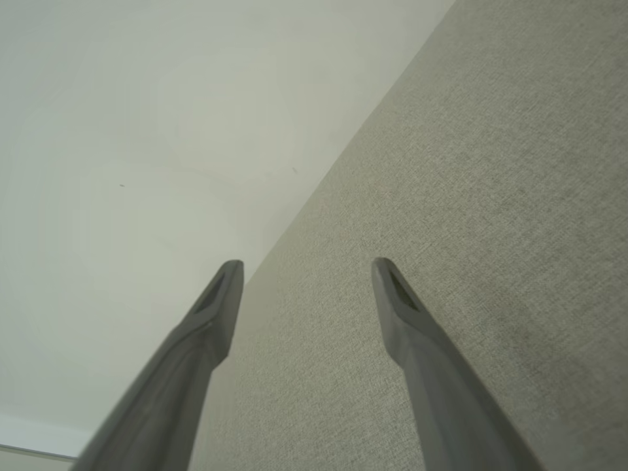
Prompt: Estimate the distance from the camera to the point at (x=133, y=318).
(a) 757 mm
(b) 1102 mm
Response: (a)

Prompt: Given the point at (x=428, y=78) and the point at (x=468, y=259), return the one closer to the camera.
(a) the point at (x=428, y=78)
(b) the point at (x=468, y=259)
Response: (b)

Prompt: Tell me the distance from the viewpoint to the point at (x=139, y=91).
(a) 1553 mm
(b) 742 mm
(c) 513 mm
(d) 1073 mm
Response: (c)

Prompt: How distant is the point at (x=133, y=318) from the point at (x=139, y=91)?
(a) 1091 mm
(b) 2308 mm
(c) 516 mm
Response: (c)

Prompt: Please give distance of the point at (x=428, y=78) from the point at (x=590, y=152).
(a) 192 mm
(b) 304 mm
Response: (a)

Prompt: What distance is the point at (x=125, y=36) from the camera at?
(a) 283 mm
(b) 474 mm
(c) 170 mm
(d) 792 mm
Response: (b)

Prompt: Find the depth of the point at (x=590, y=152).
(a) 45 mm
(b) 140 mm
(c) 79 mm
(d) 25 mm
Response: (b)

